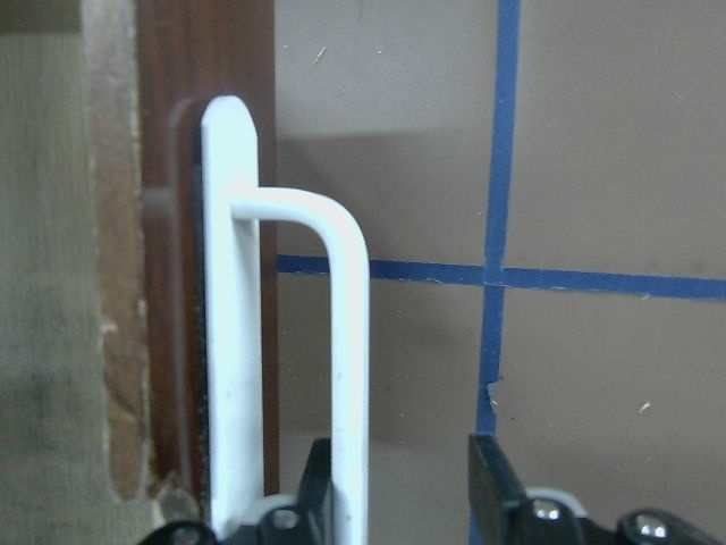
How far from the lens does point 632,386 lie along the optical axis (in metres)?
0.253

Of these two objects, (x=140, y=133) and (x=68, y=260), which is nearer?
(x=140, y=133)

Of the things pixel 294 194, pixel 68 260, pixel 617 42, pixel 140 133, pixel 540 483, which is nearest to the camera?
pixel 140 133

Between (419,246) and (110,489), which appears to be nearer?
(110,489)

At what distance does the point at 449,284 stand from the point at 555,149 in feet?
0.270

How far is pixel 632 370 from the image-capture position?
0.827 ft

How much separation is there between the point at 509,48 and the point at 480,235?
0.090 metres

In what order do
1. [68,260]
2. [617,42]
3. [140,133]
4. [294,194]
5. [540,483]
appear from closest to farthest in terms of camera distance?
[140,133] < [294,194] < [68,260] < [617,42] < [540,483]

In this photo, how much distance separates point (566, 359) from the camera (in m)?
0.258

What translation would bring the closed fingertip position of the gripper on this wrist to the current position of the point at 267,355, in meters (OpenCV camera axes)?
(-0.043, -0.033, 0.004)

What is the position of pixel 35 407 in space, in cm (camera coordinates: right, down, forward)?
(-10.7, 4.4, 16.7)

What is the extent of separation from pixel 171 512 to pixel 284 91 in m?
0.216

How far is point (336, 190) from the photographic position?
0.276 metres

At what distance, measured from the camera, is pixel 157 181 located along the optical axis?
0.351ft

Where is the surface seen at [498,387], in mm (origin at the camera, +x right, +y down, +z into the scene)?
(66, 60, 267)

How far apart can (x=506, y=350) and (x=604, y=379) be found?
0.048m

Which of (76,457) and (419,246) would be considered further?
(419,246)

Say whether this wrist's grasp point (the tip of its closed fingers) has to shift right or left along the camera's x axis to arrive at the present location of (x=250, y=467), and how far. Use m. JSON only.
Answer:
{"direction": "left", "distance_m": 0.043}

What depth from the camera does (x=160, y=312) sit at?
0.363 feet

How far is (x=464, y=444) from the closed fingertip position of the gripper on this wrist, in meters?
0.125

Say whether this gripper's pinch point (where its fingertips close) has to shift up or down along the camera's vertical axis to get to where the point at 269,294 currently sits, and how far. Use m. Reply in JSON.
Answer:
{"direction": "up", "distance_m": 0.052}

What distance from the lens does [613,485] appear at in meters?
0.260

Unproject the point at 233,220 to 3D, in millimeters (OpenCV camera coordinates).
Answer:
(-33, -12, 129)

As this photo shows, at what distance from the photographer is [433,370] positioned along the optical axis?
274mm

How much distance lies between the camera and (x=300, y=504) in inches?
4.54

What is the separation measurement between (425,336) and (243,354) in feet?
0.500

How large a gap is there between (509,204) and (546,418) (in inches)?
4.27
